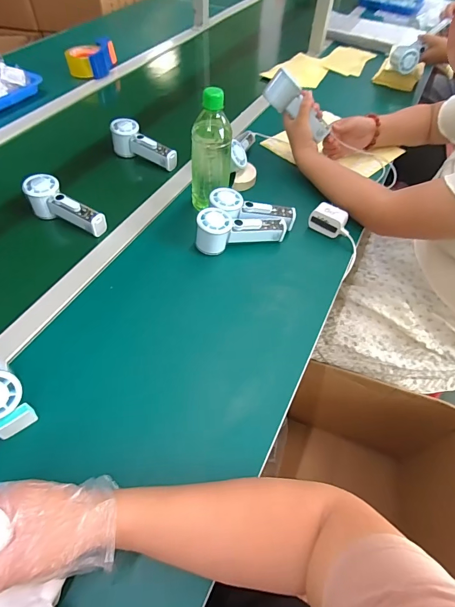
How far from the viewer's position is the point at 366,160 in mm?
789

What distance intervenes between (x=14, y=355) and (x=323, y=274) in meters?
0.474

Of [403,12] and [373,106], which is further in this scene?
[403,12]

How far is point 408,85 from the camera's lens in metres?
1.014

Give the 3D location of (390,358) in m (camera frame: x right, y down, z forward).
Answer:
(0.351, 0.118, 0.758)

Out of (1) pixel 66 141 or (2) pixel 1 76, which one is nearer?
(2) pixel 1 76

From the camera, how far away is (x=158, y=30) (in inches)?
58.55

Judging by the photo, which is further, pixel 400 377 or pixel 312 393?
pixel 312 393

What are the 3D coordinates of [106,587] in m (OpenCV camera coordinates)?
(-0.117, 0.273, 0.339)

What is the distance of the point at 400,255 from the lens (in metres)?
0.774

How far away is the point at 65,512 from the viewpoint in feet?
1.006

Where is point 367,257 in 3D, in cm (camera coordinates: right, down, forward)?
(33.0, -10.9, 83.0)

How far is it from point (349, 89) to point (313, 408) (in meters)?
0.949

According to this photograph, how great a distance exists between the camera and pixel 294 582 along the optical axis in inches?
12.07

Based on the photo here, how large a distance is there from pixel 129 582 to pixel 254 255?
471mm

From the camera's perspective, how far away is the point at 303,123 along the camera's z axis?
69.1 centimetres

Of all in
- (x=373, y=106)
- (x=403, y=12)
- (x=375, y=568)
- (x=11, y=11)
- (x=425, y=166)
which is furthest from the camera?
(x=11, y=11)

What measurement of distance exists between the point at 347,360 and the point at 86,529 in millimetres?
625

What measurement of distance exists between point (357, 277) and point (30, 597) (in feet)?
2.446

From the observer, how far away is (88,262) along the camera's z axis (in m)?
0.575

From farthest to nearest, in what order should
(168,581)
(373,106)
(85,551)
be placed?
(373,106) > (168,581) > (85,551)

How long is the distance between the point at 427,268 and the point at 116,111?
1068 millimetres

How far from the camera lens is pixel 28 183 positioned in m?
0.606
